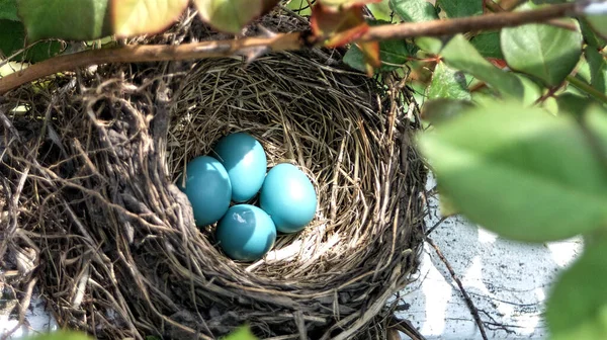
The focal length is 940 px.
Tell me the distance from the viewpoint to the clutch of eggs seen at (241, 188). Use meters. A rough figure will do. 0.37 m.
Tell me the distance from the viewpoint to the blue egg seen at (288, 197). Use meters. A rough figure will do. 0.36 m.
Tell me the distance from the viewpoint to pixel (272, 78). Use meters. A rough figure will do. 0.36 m.
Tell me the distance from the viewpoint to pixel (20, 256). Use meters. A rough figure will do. 0.30 m.
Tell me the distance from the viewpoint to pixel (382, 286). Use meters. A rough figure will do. 0.33 m.
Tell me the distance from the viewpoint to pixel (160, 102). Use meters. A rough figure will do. 0.30 m.
